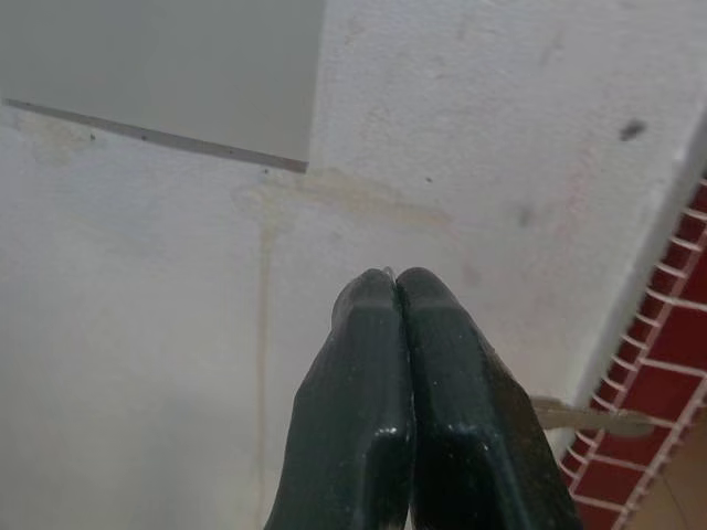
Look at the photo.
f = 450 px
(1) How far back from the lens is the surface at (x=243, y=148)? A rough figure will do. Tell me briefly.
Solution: 37 cm from the camera.
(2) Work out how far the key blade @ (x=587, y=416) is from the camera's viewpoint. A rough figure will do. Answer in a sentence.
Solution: I'd estimate 38 cm.
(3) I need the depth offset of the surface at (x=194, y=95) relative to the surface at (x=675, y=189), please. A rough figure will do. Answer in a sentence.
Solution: I'd say 5 cm.
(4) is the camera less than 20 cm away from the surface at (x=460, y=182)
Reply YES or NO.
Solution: NO
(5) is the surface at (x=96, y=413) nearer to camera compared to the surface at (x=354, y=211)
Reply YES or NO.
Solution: NO
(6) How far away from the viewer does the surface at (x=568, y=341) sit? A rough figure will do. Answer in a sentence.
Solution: I'd estimate 37 cm.
